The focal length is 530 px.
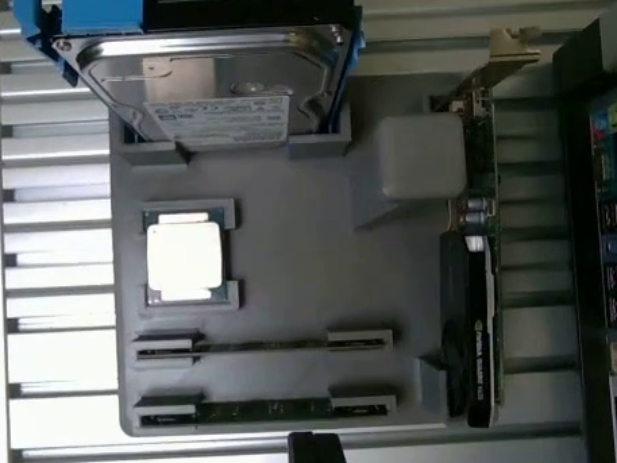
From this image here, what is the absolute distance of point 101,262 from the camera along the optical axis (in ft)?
1.041

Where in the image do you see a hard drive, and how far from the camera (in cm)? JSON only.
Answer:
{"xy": [212, 78], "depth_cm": 19.9}

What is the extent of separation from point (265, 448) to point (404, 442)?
0.084 meters

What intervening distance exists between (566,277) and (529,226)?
38 millimetres

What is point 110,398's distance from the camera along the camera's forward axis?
31.2cm

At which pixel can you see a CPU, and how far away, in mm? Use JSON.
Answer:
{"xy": [181, 255], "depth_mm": 298}

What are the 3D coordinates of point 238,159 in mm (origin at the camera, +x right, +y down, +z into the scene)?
(-42, -43, 318)

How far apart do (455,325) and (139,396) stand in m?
0.183

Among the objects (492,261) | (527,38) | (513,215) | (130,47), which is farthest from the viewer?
(513,215)

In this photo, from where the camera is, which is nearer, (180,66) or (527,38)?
(180,66)

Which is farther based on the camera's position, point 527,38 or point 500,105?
point 500,105

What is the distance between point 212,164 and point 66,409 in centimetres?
17.4

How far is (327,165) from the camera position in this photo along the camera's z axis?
0.320 metres

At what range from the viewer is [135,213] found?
0.995ft

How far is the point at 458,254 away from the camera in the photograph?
257mm

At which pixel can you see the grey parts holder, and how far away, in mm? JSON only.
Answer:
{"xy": [286, 282], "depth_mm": 314}

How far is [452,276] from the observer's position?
0.872ft

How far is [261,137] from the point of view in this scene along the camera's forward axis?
28.7 cm

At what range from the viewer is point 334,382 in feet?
1.018

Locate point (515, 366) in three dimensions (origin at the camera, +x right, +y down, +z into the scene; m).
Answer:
(0.126, 0.083, 0.332)
